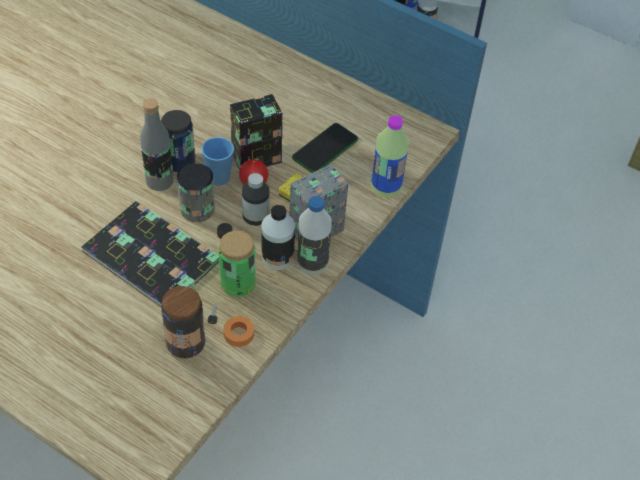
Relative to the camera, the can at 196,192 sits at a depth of two hundred four centimetres.
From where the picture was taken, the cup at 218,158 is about two hundred nineteen centimetres away.
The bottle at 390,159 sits two hundred nine centimetres from the camera.
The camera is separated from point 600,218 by three hundred eighteen centimetres.
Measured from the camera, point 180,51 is two hundred forty-five centimetres away.
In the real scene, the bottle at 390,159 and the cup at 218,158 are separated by thirty-eight centimetres, point to point.
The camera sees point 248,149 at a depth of two hundred sixteen centimetres.
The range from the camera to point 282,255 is two hundred two centimetres.
